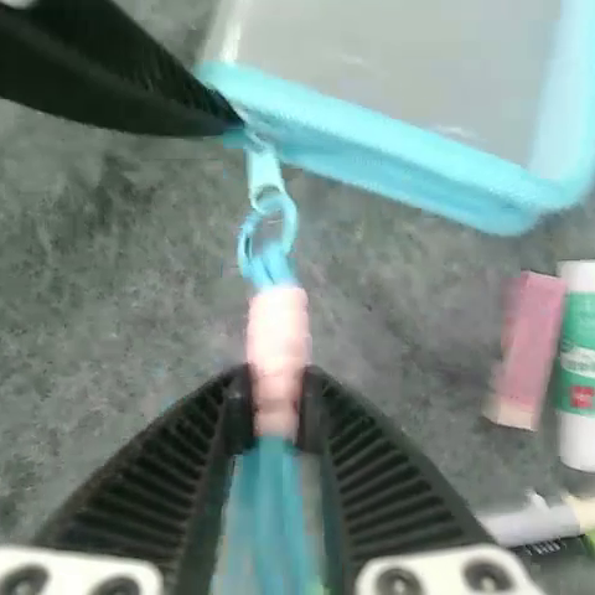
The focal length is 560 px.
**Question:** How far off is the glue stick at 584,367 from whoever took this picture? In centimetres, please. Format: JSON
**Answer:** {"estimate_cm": 21.3}

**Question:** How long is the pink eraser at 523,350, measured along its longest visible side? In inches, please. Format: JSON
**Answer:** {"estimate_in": 2.3}

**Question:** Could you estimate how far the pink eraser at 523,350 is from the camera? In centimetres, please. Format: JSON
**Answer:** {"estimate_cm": 21.0}

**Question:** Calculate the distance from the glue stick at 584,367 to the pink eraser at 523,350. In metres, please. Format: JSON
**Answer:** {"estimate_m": 0.025}

